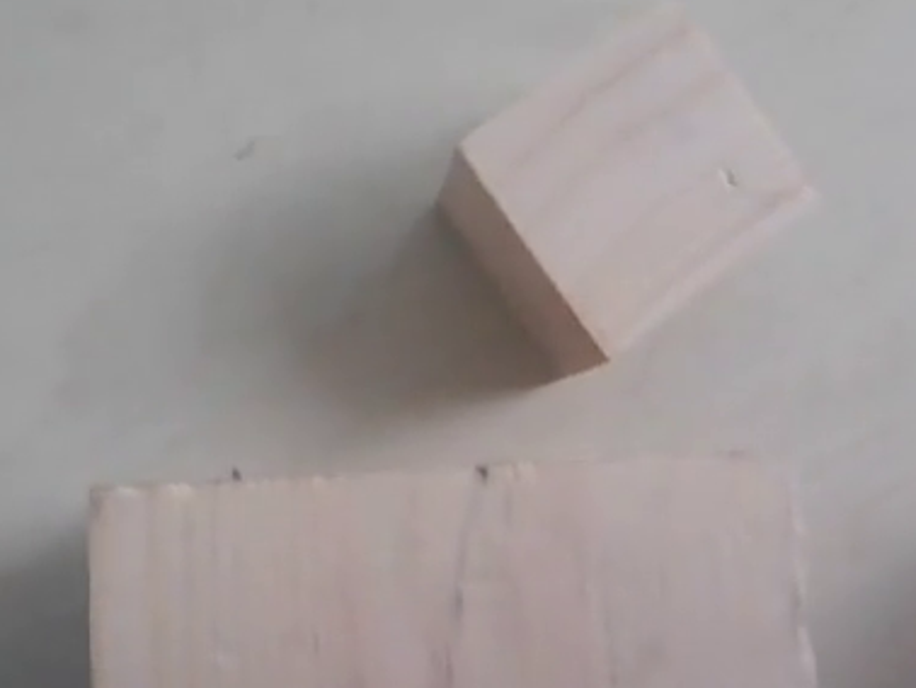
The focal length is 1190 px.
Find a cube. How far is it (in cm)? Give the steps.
Position in the image: (614, 192)
Endpoints: (547, 83), (696, 295)
Size in pixels = sqrt((696 - 547)**2 + (295 - 83)**2) = 259 px
Real size ~ 3.8 cm
Depth = focal length * real size / size in pixels = 1190 * 3.8 / 259 = 17.5 cm
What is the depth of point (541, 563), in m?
0.136
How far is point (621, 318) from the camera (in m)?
0.177
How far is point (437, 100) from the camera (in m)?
0.216
